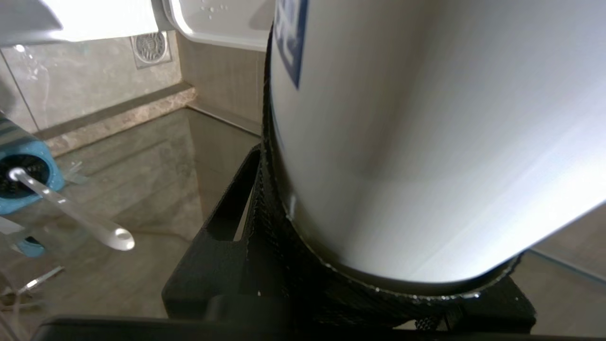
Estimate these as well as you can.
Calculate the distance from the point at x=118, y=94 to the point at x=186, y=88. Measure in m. 0.173m.
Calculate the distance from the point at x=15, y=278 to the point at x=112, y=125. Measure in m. 0.385m.
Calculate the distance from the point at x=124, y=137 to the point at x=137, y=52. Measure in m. 0.210m.
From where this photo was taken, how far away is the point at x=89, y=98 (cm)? 68.3cm.
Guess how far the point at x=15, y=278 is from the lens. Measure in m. 0.418m.
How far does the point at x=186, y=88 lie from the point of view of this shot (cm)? 84.4cm.
